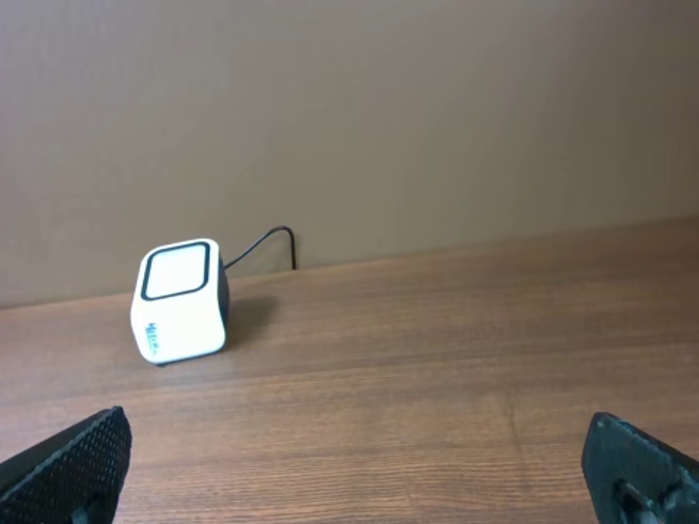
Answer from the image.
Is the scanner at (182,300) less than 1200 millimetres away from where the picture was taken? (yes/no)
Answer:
yes
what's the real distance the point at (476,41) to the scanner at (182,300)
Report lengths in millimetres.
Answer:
424 millimetres
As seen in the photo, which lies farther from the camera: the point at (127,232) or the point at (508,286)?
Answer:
the point at (127,232)
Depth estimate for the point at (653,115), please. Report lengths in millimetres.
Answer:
546 millimetres
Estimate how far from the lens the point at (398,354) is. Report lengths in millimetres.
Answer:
439 millimetres
